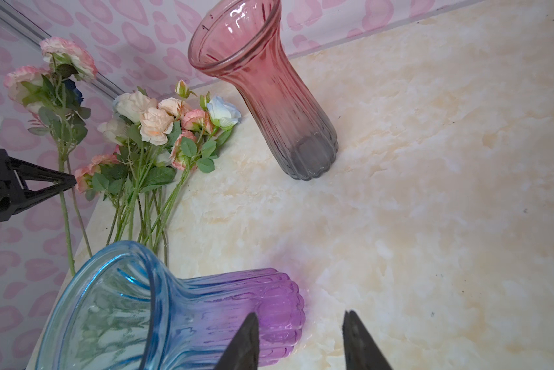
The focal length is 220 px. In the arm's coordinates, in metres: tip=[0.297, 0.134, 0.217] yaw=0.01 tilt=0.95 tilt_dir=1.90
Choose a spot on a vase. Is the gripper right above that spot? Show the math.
Vase: pixel (140, 326)
Going straight down, the gripper lands at: (365, 310)
Error right in the picture ~ -0.144 m
Error up in the picture ~ -0.008 m
Picture right, in the arm's axes = (cos(yaw), sin(yaw)) = (cos(0.01), sin(0.01)) = (1.000, 0.010)
Picture up, in the arm's axes = (-sin(yaw), cos(yaw)) = (-0.010, 1.000)
Move = error right * picture right + error up * picture up = -0.144 * (1.000, 0.010) + (-0.008) * (-0.010, 1.000) = (-0.144, -0.009) m
Goal = tip + move = (0.297, 0.134) + (-0.144, -0.009) = (0.153, 0.125) m
Distance to move = sqrt((-0.144)**2 + (-0.009)**2) = 0.144 m
Lined up (within 0.02 m)? 0.144 >= 0.02, so no
